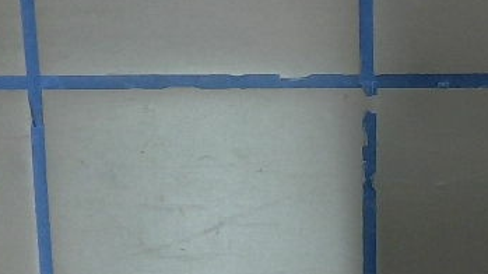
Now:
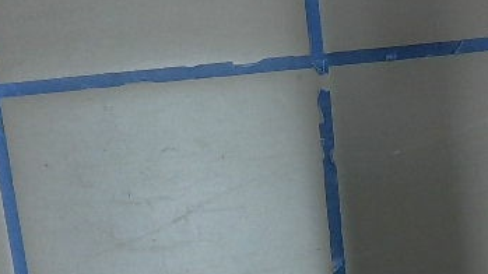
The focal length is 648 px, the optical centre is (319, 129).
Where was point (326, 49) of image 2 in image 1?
[376, 70]
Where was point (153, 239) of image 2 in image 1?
[181, 248]
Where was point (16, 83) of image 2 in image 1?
[59, 76]
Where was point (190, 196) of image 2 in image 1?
[224, 208]
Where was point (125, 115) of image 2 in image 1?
[166, 119]
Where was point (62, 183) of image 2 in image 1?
[96, 182]
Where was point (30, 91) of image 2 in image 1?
[73, 86]
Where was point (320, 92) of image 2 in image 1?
[366, 114]
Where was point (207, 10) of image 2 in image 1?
[259, 20]
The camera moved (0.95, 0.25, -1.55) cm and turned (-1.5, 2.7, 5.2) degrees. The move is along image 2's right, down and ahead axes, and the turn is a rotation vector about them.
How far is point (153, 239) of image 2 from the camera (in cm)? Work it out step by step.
In image 1: (181, 248)
Lens distortion: small
Corrected for the turn = (181, 248) rotated by (1.5, -2.7, -5.2) degrees = (160, 245)
Parallax in x = 160 - 153 = 7 px, too small to triangulate
Depth by eye: about 49.3 cm
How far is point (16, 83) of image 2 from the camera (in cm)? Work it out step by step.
In image 1: (59, 76)
Lens distortion: small
Corrected for the turn = (59, 76) rotated by (1.5, -2.7, -5.2) degrees = (18, 83)
Parallax in x = 18 - 16 = 2 px, too small to triangulate
Depth by eye: about 47.1 cm
